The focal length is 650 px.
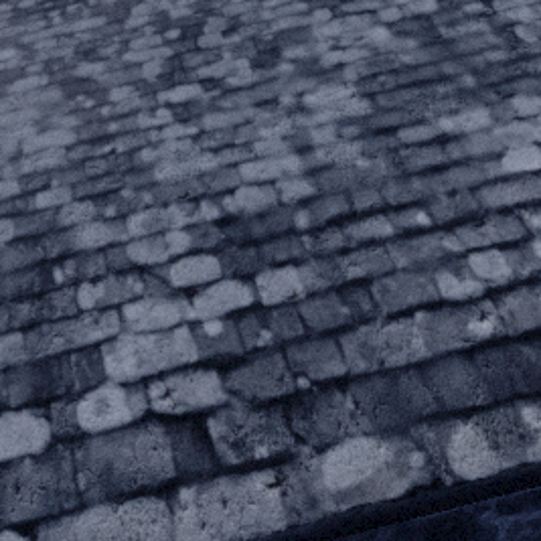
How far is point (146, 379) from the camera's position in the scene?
389 centimetres

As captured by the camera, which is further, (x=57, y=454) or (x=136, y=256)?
(x=136, y=256)

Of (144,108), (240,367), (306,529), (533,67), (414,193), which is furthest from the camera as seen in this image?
(533,67)

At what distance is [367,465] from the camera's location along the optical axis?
12.3 ft

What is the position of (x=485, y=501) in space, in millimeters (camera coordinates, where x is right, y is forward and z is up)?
(1097, 4056, -1202)

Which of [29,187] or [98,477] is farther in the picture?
[29,187]

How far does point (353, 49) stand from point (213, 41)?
3.79 ft

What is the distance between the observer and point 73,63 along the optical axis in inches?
205

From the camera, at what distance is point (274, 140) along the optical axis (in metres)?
4.83

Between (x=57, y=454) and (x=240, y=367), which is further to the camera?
(x=240, y=367)

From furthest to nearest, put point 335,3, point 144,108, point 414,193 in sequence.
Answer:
1. point 335,3
2. point 144,108
3. point 414,193

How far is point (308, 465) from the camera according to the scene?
12.2 feet

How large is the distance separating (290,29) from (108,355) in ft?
10.5

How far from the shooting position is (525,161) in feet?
15.8

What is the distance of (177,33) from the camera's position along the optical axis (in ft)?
17.7

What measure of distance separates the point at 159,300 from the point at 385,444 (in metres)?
1.51

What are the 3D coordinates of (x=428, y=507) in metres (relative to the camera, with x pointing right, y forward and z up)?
(0.75, 3.75, -1.16)

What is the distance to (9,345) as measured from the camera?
3935 mm

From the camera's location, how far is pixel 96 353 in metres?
3.95

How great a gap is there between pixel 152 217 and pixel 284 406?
1.52 metres

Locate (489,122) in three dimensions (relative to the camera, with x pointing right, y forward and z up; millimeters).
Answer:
(1533, 4983, 1106)

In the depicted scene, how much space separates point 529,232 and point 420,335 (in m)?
1.06

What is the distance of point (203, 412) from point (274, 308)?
2.53 ft
